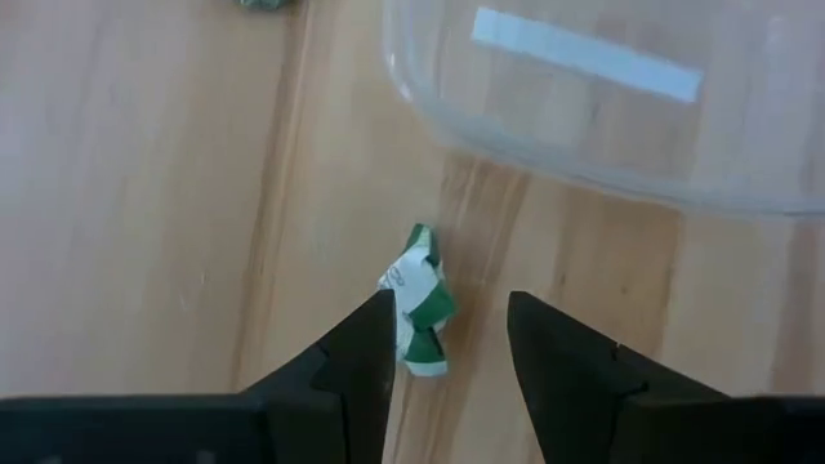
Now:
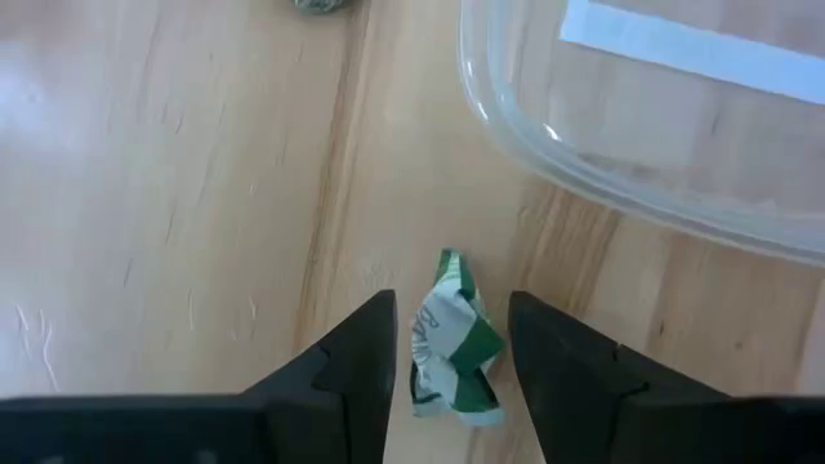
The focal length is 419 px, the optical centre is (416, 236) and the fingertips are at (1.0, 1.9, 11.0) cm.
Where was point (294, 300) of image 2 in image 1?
[243, 268]
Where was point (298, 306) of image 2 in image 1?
[246, 271]
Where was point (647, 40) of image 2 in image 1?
[542, 42]
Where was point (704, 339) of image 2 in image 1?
[597, 287]
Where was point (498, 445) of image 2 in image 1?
[428, 392]
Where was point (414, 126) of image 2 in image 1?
[348, 113]
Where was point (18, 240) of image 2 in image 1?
out of view
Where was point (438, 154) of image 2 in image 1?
[370, 135]
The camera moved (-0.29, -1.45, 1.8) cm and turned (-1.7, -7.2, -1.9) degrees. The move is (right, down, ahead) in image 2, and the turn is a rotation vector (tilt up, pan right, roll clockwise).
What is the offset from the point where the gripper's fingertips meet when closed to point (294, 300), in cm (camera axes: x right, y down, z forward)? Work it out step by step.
In image 1: (243, 268)
Lens distortion: small
Without the rotation = (243, 268) rotated by (1.7, 7.2, 1.9) degrees = (301, 250)
Shift in y = 250 - 300 = -50 px
Pixels from centre = 250 - 236 = 14 px
Depth = (focal length * move down - pixels from centre * move ahead) / shift = (419 * (-1.45) - 14 * 1.8) / (-50) = (-607.55 - 25.2) / (-50) = -632.75 / (-50) = 12.7 cm
Right of the camera = (x - centre x) * depth / focal length = (294 - 416) * 12.7 / 419 = -3.7 cm
Down from the camera = (y - centre y) * depth / focal length = (300 - 236) * 12.7 / 419 = 1.9 cm
Offset = (right, down, depth) - fingertips = (-3.7, 1.9, 12.7) - (1.0, 1.9, 11.0) = (-4.7, 0.0, 1.7) cm
Would closing now pinch that exact spot? no
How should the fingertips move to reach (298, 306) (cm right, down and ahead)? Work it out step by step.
In image 1: (246, 271)
Lens distortion: small
Without the rotation = (246, 271) rotated by (1.7, 7.2, 1.9) degrees = (304, 253)
Shift in y = 253 - 306 = -53 px
Pixels from centre = 253 - 236 = 17 px
Depth = (focal length * move down - pixels from centre * move ahead) / shift = (419 * (-1.45) - 17 * 1.8) / (-53) = (-607.55 - 30.6) / (-53) = -638.15 / (-53) = 12.0 cm
Right of the camera = (x - centre x) * depth / focal length = (298 - 416) * 12.0 / 419 = -3.4 cm
Down from the camera = (y - centre y) * depth / focal length = (306 - 236) * 12.0 / 419 = 2.0 cm
Offset = (right, down, depth) - fingertips = (-3.4, 2.0, 12.0) - (1.0, 1.9, 11.0) = (-4.4, 0.1, 1.0) cm
Would closing now pinch that exact spot? maybe
